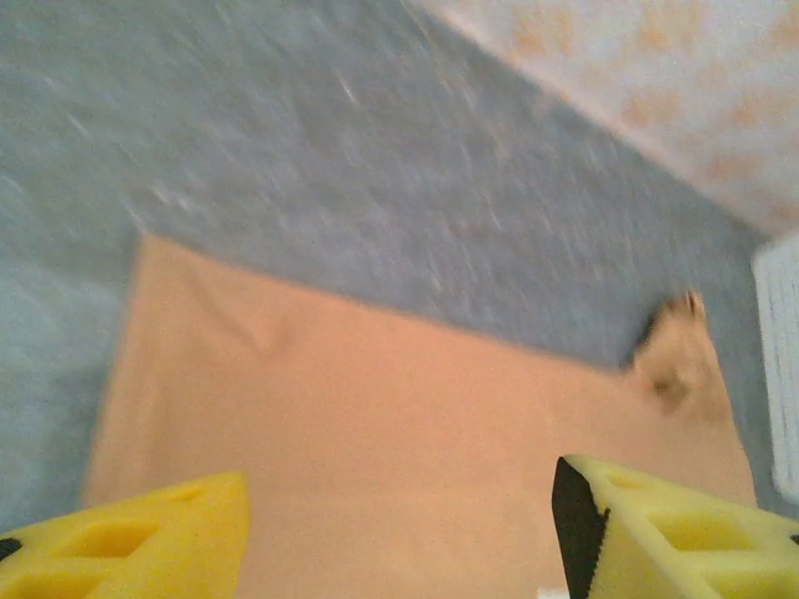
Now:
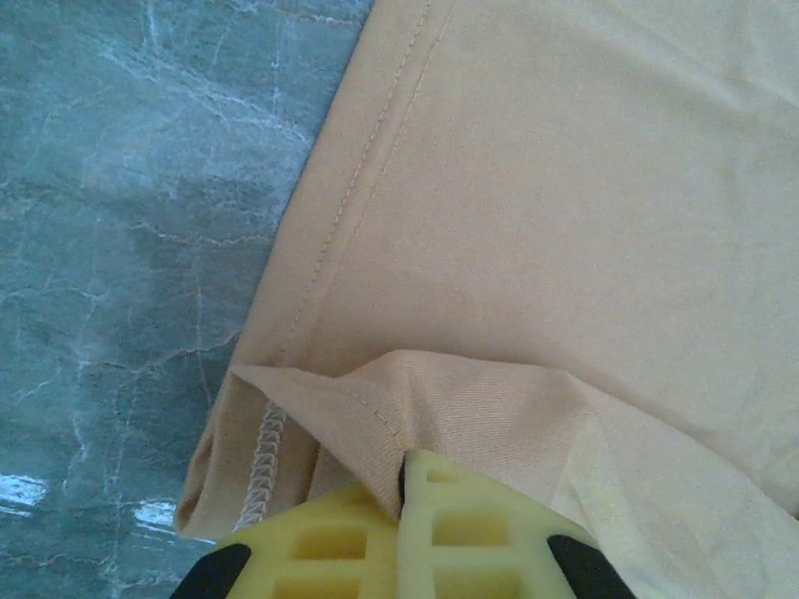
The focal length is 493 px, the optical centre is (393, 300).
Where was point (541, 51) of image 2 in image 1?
[193, 413]
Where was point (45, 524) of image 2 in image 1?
out of view
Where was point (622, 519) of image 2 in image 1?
out of view
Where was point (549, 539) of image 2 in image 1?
on the gripper
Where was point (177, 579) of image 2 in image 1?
out of view
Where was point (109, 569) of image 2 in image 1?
out of view
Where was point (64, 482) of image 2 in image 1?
out of view
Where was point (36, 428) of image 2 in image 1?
out of view
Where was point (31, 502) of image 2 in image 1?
out of view
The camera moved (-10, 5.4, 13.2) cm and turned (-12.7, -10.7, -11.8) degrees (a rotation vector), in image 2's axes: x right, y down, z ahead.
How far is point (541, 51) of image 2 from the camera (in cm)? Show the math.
Match in image 1: (193, 413)
Lens distortion: small
With the camera's turn undone = (193, 413) rotated by (12.7, 10.7, 11.8) degrees = (289, 268)
Disparity in x = 289 − 541 = -252 px
Pixels from centre = 289 − 393 = -104 px
Depth = (focal length × move right − pixels from centre × move ahead) ÷ disparity = (493 × (-10) − (-104) × 13.2) ÷ (-252) = (-4930 − (-1372.8)) ÷ (-252) = -3557.2 ÷ (-252) = 14.1 cm
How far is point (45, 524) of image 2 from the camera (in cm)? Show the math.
Match in image 1: out of view, so can't triangulate
Estimated depth ≈ 11.3 cm
